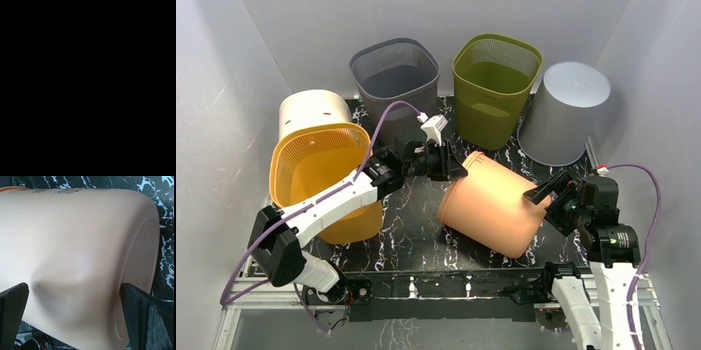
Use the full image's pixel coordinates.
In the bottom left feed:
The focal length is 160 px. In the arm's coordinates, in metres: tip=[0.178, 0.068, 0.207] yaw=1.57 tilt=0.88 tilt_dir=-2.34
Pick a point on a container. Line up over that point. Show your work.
Container: pixel (66, 243)
Spot straight below the gripper: (73, 285)
Error right in the picture: about -0.017 m
Error up in the picture: about 0.037 m
Picture right, in the arm's axes = (cos(yaw), sin(yaw)) = (cos(1.57), sin(1.57)) = (0.001, 1.000)
Picture up, in the arm's axes = (-sin(yaw), cos(yaw)) = (-1.000, 0.001)
Move = error right * picture right + error up * picture up = -0.017 * (0.001, 1.000) + 0.037 * (-1.000, 0.001) = (-0.037, -0.017) m
Goal = tip + move = (0.178, 0.068) + (-0.037, -0.017) = (0.141, 0.051) m
Length of the move = sqrt((-0.037)^2 + (-0.017)^2) = 0.041 m
Lined up before moving (within 0.02 m)? 0.041 >= 0.02, so no
